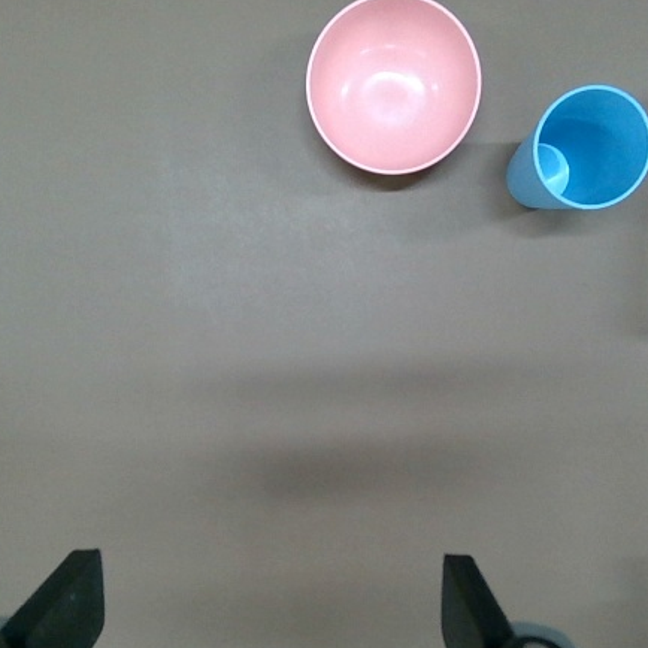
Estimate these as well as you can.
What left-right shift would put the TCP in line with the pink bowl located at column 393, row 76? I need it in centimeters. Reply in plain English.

7.9 cm to the right.

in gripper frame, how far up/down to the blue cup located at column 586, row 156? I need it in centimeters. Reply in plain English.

The gripper should go 18.7 cm up.

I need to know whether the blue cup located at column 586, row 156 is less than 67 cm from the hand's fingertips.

Yes.

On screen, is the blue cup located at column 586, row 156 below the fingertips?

No.

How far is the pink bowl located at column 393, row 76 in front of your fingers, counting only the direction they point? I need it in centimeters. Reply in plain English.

Roughly 34.6 cm.

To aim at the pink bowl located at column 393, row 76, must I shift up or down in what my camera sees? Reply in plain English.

Camera frame says up.

